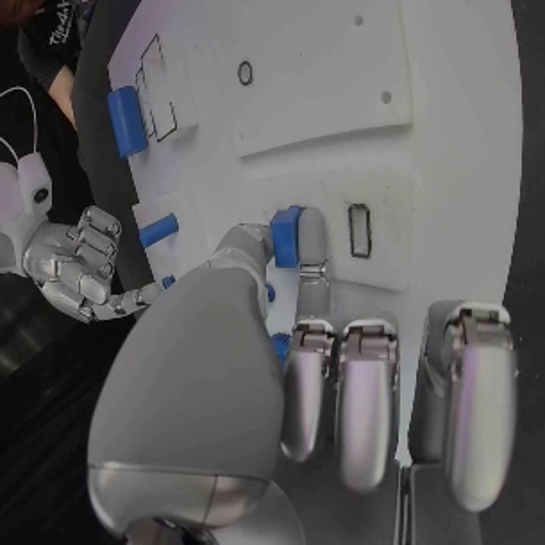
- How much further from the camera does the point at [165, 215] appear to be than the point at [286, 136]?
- 4.3 inches
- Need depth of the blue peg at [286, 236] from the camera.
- 5.1 inches
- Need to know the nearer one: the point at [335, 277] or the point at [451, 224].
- The point at [451, 224]
